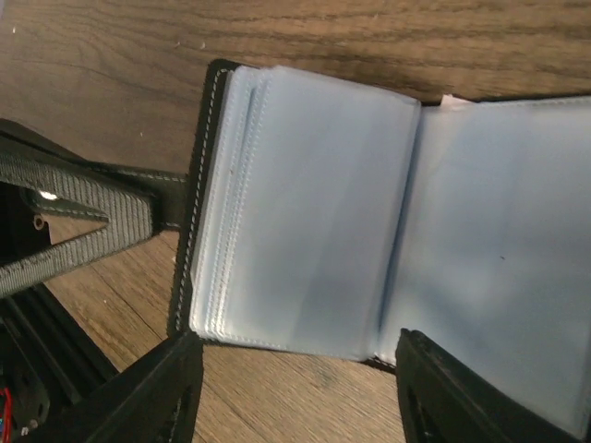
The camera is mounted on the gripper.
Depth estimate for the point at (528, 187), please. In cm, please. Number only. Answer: 12
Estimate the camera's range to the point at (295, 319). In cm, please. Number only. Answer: 12
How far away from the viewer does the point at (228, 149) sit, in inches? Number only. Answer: 5
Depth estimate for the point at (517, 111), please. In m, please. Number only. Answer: 0.12
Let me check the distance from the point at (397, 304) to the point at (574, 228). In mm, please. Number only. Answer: 62
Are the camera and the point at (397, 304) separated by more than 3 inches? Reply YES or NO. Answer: YES
